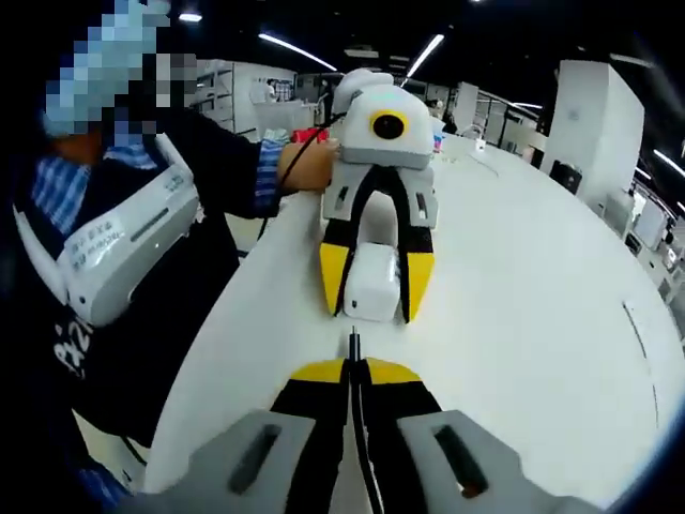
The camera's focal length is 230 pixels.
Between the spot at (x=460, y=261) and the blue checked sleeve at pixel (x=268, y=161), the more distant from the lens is the blue checked sleeve at pixel (x=268, y=161).
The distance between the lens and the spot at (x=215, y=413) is 9cm.
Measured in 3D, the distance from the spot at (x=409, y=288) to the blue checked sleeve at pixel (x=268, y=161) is 28cm.
